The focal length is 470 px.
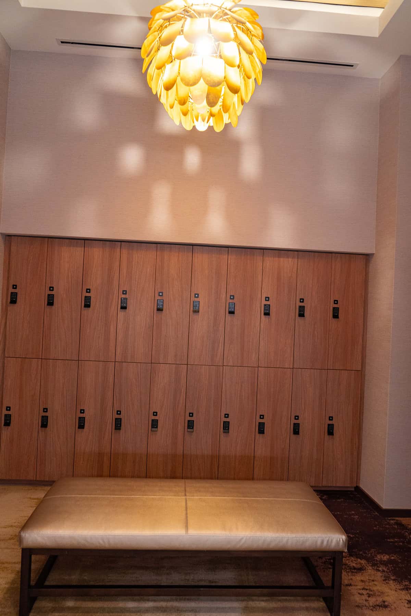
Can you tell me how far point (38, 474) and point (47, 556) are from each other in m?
1.48

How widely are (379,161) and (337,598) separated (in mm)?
3649

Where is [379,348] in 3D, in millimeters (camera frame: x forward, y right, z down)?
(4258, 1568, 369)

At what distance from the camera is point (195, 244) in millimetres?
4465

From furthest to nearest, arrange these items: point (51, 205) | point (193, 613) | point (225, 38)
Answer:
point (51, 205)
point (193, 613)
point (225, 38)

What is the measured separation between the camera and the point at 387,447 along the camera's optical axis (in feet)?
13.3

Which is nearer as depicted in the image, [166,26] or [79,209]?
[166,26]

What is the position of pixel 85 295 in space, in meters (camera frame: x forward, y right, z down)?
(4.44, -1.13, -0.11)

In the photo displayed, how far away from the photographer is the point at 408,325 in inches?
161

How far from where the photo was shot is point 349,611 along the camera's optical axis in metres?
2.68

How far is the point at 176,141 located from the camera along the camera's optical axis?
14.4 feet

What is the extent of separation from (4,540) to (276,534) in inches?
77.9

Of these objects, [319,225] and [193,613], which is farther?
[319,225]

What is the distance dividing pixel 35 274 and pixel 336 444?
329 cm

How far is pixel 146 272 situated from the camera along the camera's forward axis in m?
4.46

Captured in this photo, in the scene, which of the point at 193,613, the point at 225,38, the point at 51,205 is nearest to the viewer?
the point at 225,38

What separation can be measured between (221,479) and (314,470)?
1276 mm

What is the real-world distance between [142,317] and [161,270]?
0.48 meters

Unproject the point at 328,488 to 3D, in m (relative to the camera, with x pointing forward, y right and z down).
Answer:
(4.57, 1.19, 1.75)

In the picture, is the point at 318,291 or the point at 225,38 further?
the point at 318,291

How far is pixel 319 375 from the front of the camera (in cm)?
454

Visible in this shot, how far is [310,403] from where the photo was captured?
4531mm

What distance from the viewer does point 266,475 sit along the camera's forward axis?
14.7 feet
